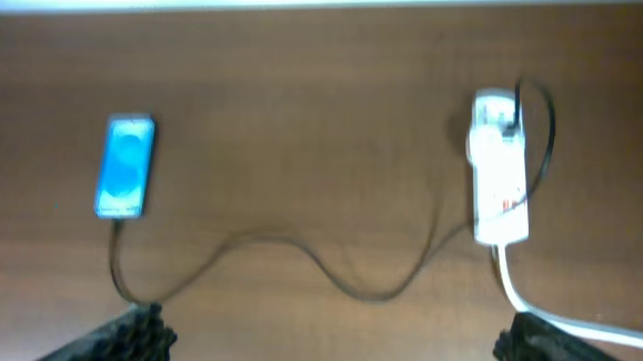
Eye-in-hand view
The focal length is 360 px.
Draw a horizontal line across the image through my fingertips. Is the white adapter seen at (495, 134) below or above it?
above

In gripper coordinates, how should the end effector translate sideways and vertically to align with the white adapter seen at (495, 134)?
right by 200 mm / down by 53 mm

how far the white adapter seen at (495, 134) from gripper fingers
434 mm

